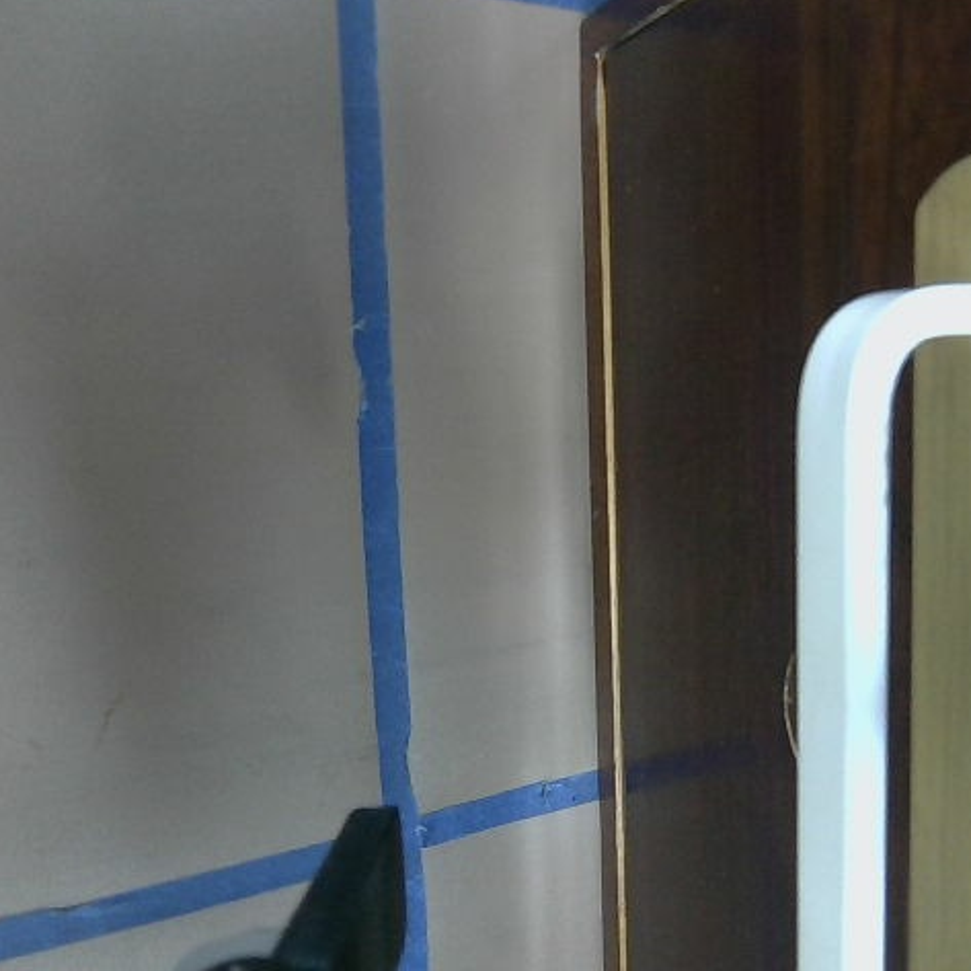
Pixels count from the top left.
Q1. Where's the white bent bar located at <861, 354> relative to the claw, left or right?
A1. Right.

